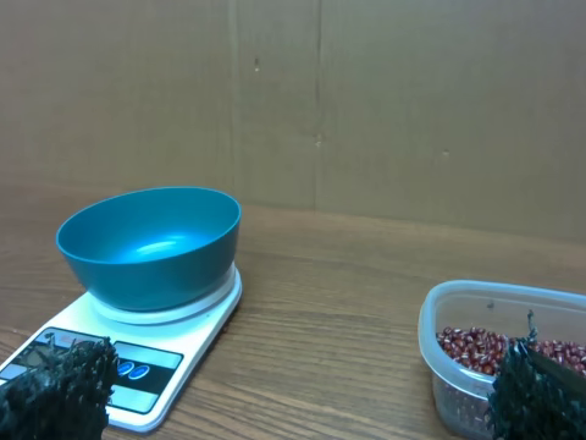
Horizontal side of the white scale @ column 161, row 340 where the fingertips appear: right
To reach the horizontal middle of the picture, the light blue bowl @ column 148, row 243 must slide right.
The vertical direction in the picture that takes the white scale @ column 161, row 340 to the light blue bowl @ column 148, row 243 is up.
